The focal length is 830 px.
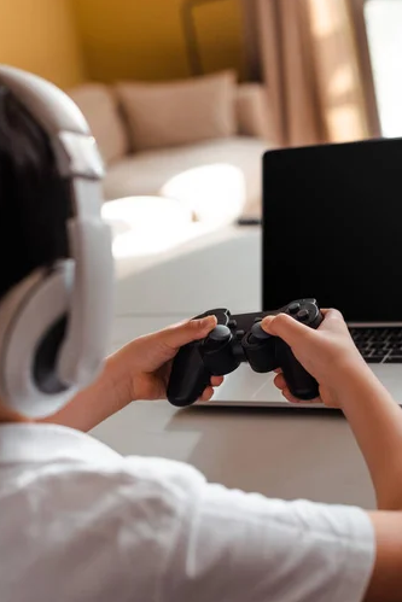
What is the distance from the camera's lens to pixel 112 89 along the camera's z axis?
14.6 ft

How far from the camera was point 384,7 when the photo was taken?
4.20 meters

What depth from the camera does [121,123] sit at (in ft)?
14.3

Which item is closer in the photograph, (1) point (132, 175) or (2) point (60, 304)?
(2) point (60, 304)

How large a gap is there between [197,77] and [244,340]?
13.3 feet

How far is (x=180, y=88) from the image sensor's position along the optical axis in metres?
4.29

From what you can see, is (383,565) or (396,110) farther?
(396,110)

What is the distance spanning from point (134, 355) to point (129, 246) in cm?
103

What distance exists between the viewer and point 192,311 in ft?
4.44

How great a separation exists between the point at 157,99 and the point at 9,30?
816 mm

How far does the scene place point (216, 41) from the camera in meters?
4.55

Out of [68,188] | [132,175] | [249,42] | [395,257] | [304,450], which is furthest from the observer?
[249,42]

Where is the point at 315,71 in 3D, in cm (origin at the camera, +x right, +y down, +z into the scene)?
(58, -116, 420)

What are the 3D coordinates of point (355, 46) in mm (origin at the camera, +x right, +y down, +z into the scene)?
(785, -1293, 4217)

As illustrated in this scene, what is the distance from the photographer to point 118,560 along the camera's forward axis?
482mm

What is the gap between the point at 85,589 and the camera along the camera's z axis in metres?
0.48

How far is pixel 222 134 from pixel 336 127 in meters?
0.57

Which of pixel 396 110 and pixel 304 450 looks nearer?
pixel 304 450

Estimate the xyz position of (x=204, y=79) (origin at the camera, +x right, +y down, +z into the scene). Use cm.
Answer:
(2, -115, 430)

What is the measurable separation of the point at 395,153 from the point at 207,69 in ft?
12.0

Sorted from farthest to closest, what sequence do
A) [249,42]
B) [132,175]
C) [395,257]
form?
[249,42], [132,175], [395,257]

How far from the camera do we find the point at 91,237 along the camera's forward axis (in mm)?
507

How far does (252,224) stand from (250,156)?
2.06 m
